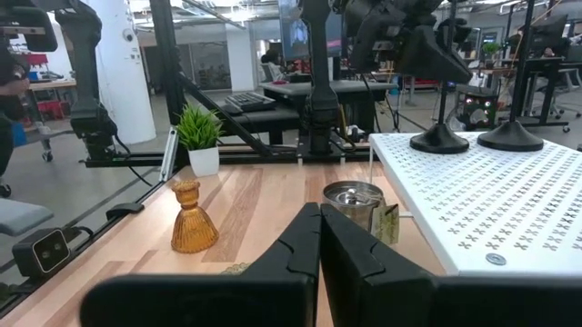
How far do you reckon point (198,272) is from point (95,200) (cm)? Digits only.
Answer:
238.7
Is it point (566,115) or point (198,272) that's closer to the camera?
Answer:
point (198,272)
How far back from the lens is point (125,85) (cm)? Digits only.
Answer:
309.9
